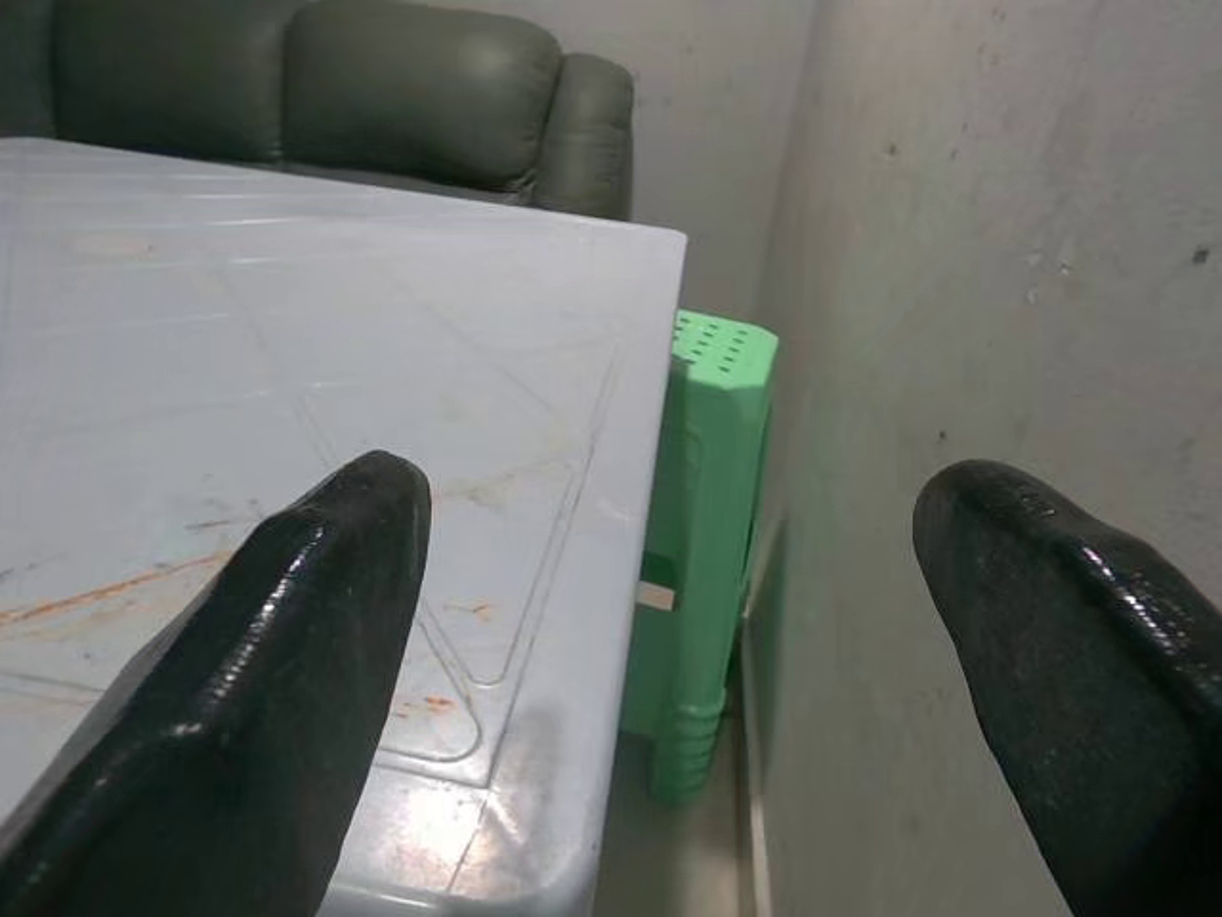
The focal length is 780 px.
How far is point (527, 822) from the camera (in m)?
0.176
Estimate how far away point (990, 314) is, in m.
0.530
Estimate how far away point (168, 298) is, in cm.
45.8
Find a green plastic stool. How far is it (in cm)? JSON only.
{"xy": [701, 537], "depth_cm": 94.2}
